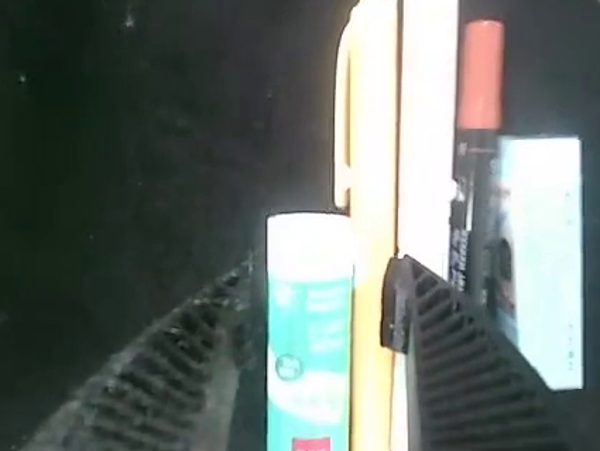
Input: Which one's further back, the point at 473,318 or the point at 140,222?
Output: I'd go with the point at 140,222.
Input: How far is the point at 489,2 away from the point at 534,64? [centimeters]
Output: roughly 2.0 cm
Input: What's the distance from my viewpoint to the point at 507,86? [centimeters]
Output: Estimated at 16.2 cm.
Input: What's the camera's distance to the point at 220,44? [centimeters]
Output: That's 15.7 cm.
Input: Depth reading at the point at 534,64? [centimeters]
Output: I'd estimate 16.1 cm.
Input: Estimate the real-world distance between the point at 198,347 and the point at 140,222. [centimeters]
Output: I get 6.2 cm.
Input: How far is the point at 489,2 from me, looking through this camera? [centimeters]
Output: About 15.9 cm from the camera.
